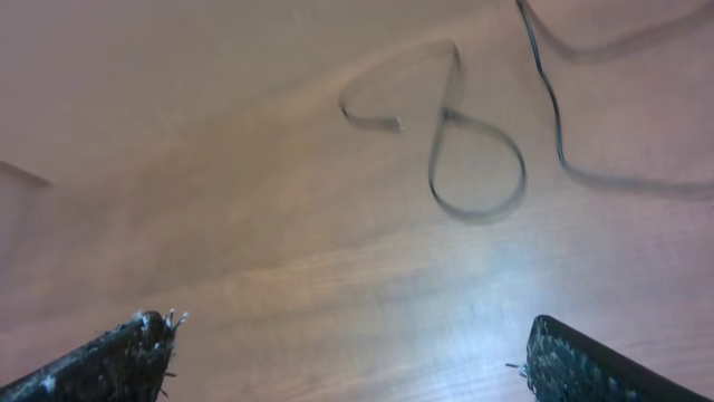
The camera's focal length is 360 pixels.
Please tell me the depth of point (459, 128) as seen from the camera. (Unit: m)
0.534 metres
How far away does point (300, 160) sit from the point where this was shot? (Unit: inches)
25.0 inches
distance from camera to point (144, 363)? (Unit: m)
0.081 metres
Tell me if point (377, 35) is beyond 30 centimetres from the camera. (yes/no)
yes
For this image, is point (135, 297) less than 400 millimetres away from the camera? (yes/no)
no
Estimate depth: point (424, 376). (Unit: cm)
41.1 centimetres
